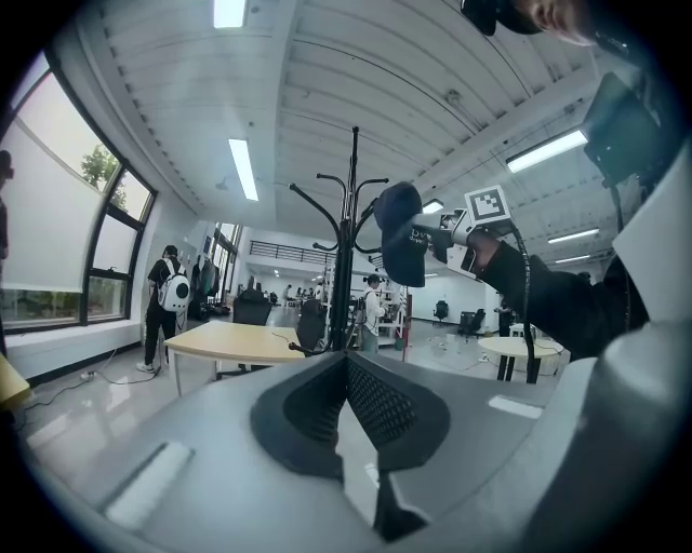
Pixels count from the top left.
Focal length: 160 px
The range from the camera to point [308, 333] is 155 cm.
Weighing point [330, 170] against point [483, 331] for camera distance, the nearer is point [330, 170].
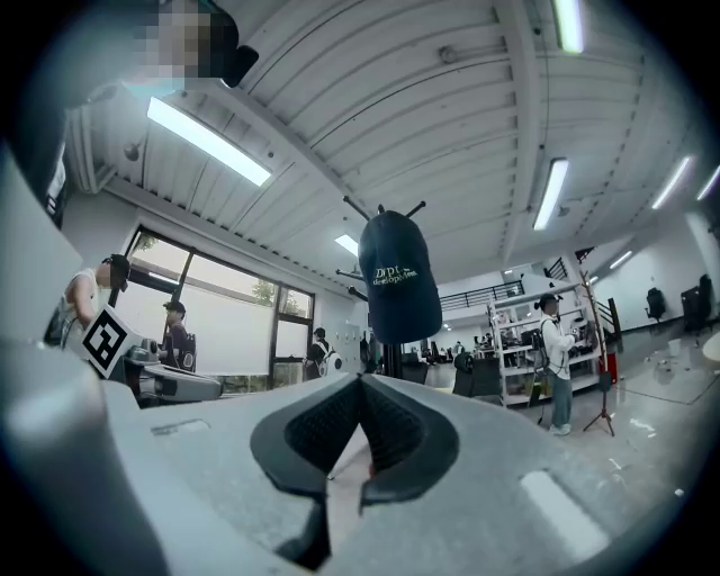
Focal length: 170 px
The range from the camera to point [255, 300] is 282 cm.
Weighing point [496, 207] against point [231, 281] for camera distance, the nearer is point [496, 207].
